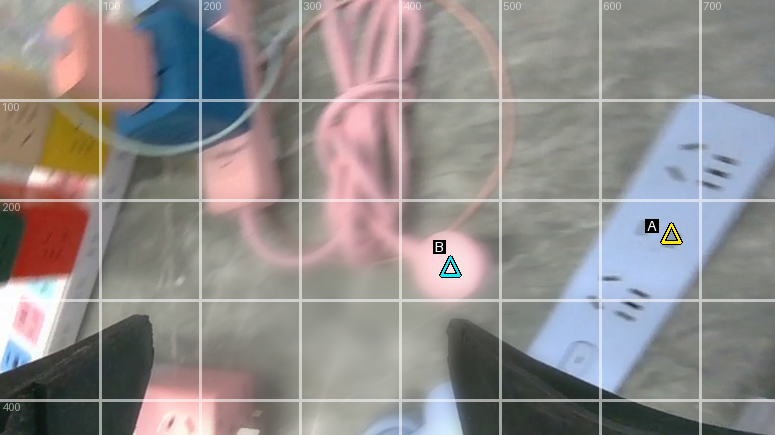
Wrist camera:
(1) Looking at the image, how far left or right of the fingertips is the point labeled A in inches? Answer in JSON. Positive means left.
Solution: {"left_in": -6.9}
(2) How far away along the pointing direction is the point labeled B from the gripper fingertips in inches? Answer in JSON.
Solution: {"value_in": 3.2}
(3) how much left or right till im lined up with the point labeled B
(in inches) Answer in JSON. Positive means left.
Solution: {"left_in": -2.9}
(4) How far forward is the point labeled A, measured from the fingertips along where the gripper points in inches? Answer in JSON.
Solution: {"value_in": 3.2}
